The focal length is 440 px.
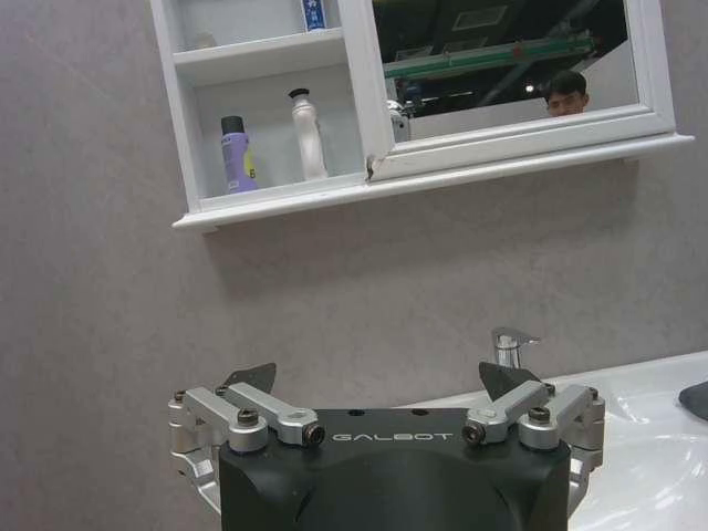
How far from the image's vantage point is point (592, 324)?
783 millimetres

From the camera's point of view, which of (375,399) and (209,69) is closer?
(209,69)

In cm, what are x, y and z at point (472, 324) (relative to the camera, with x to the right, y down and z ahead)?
(20.8, 9.4, 77.6)

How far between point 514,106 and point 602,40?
0.17 meters

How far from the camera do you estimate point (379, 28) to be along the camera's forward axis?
25.76 inches

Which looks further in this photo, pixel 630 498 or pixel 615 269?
pixel 615 269

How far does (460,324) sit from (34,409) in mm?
772

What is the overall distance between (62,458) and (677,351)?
3.707ft

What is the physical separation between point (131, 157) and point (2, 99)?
0.23 meters

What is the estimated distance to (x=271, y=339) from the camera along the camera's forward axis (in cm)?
76.7

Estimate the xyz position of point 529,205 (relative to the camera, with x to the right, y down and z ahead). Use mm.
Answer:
(305, -118, 766)

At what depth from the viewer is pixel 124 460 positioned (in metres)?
0.78

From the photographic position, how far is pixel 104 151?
0.74 metres

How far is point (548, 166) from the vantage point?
0.66m

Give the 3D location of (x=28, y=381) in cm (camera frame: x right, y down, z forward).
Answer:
(-58.1, 19.4, 76.4)

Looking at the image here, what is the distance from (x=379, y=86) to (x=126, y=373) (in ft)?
2.12

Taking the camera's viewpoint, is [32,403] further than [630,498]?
Yes

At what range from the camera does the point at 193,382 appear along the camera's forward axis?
2.517ft

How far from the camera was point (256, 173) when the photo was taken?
75.1cm

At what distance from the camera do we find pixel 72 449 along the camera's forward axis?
772 mm

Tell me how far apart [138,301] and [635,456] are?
84.1 cm
